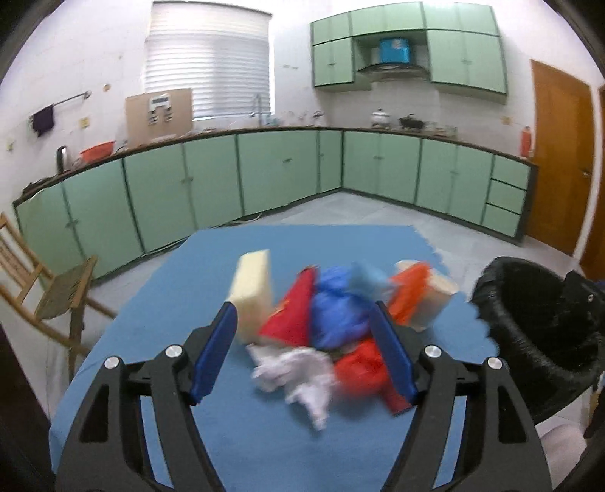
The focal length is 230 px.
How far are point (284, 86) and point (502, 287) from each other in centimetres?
281.8

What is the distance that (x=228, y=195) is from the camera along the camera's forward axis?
5.671 feet

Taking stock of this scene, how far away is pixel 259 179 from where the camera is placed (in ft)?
6.148

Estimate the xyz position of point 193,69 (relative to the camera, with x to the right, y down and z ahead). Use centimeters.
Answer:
(-102.1, -164.6, 147.8)

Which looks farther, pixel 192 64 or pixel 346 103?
pixel 346 103

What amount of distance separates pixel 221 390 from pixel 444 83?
2.549 meters

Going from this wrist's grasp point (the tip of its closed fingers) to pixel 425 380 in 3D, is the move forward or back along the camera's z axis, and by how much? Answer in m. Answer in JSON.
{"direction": "back", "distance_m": 0.072}

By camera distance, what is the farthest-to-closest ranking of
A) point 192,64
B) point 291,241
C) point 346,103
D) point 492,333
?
point 346,103 → point 192,64 → point 291,241 → point 492,333

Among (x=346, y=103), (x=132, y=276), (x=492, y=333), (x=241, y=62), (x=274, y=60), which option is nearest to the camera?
(x=492, y=333)

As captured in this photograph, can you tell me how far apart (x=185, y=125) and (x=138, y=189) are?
2.067 ft

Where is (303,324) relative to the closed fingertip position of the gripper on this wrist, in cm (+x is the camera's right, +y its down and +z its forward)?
(-0.1, 3.6, 7.6)

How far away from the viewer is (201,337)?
3.07 inches

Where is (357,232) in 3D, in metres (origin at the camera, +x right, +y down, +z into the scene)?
(0.119, -0.037, 0.518)

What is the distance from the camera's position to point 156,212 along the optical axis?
1350 millimetres

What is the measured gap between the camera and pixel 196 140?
1.375 meters

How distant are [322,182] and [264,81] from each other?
4.398 feet

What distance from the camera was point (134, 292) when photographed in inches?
43.06

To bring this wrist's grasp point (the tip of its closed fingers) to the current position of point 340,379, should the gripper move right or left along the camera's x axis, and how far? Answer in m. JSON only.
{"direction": "right", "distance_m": 0.030}

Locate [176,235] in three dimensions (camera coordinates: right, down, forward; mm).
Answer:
(-941, -94, 1514)

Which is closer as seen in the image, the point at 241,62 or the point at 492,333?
the point at 492,333

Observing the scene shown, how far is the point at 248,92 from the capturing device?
6.470ft

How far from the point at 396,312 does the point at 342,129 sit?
2655 mm

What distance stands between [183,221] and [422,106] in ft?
8.927

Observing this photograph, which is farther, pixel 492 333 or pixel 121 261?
pixel 121 261

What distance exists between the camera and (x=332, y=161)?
2.475 m

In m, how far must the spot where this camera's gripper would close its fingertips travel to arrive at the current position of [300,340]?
0.088

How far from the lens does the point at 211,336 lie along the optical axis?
0.261ft
